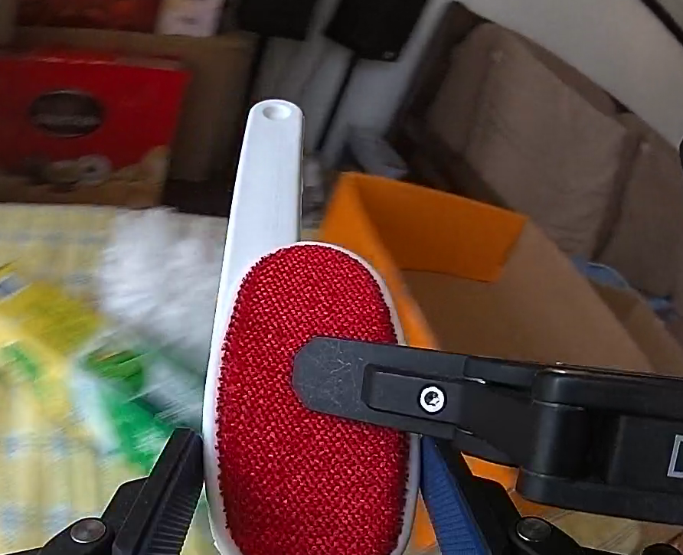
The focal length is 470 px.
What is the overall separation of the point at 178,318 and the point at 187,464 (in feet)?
0.487

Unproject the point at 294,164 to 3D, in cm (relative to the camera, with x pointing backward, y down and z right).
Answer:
(-17.6, -4.3, -1.8)

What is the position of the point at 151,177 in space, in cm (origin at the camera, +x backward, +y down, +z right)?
(-66.8, -15.8, -28.6)

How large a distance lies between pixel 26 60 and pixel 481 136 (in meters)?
0.880

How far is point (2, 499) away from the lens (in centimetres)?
17.6

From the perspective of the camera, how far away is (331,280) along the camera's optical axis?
14.1 cm

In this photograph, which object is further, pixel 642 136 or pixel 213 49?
pixel 642 136

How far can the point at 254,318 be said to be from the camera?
132 millimetres

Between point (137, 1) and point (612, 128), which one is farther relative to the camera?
point (612, 128)

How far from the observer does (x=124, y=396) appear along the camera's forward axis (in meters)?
0.200

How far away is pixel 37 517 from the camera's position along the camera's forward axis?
0.588ft

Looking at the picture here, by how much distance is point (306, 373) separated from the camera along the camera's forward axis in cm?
11.3

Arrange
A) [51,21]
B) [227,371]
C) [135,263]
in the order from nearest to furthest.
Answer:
[227,371]
[135,263]
[51,21]

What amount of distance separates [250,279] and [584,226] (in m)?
1.291

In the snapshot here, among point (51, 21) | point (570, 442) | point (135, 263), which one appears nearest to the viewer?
point (570, 442)

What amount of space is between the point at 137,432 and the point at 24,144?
541 mm

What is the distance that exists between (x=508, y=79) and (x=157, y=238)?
990 mm

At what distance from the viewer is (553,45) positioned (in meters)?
1.177

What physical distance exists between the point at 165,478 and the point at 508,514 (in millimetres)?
75

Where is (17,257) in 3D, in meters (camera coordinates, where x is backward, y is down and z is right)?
(-0.276, -0.020, -0.228)

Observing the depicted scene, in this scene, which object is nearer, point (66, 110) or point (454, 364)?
point (454, 364)

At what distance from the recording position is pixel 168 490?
0.290 ft

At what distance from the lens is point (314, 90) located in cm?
105.4
